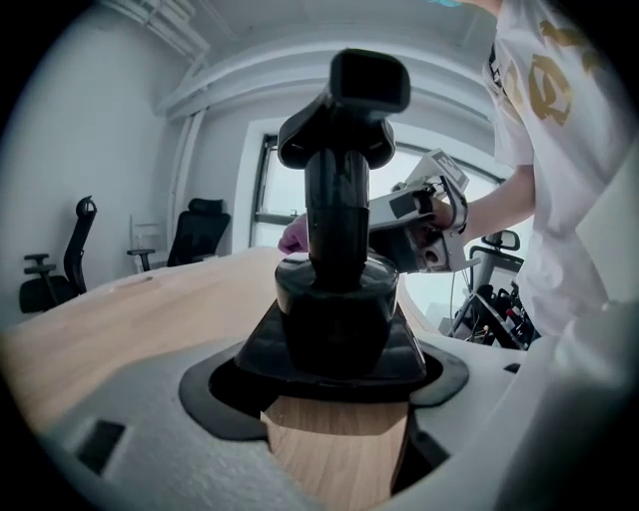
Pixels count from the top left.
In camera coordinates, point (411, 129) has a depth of 0.870 m.
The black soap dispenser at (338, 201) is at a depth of 0.072 m.
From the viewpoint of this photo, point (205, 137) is 1.125 m away.
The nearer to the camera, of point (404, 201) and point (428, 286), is point (404, 201).
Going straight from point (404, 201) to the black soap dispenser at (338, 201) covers 0.097 m.
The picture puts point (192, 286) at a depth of 0.277 m.
